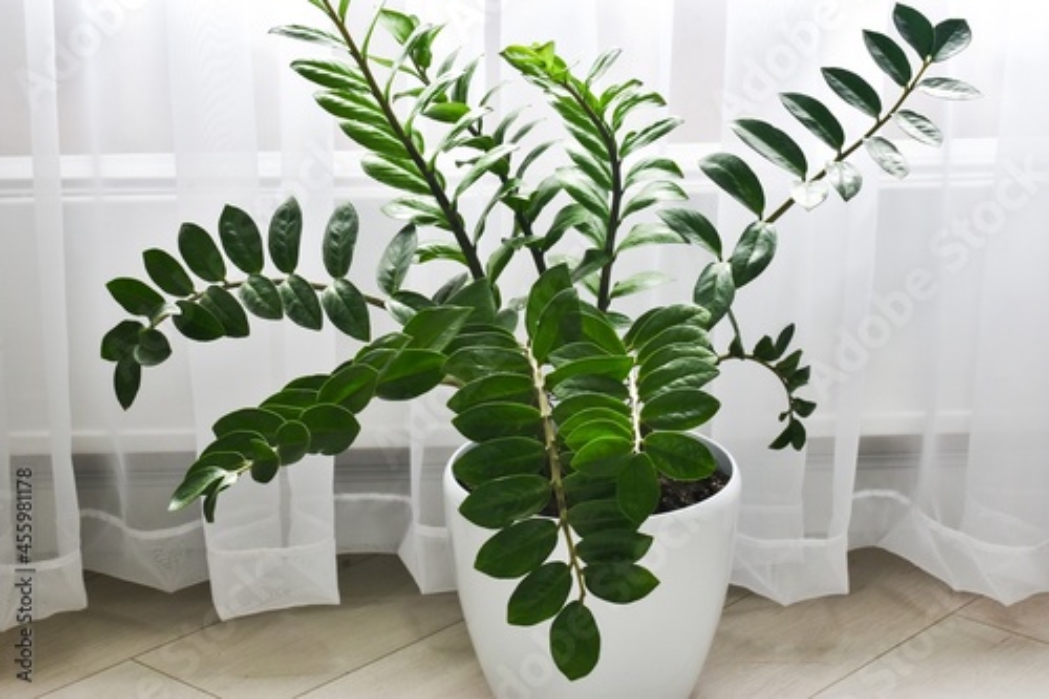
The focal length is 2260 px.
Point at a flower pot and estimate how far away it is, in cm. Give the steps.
Pixel: (628, 630)
Edge pixels: (471, 639), (726, 580)
Span in the image = √((726 − 471)² + (639 − 580)²) = 262 px
True span ≈ 21.5 cm
Depth = focal length × true span ÷ span in the image = 2260 × 21.5 ÷ 262 = 185.5 cm
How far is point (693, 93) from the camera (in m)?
2.157
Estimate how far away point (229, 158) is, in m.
2.065
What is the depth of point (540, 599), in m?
1.603
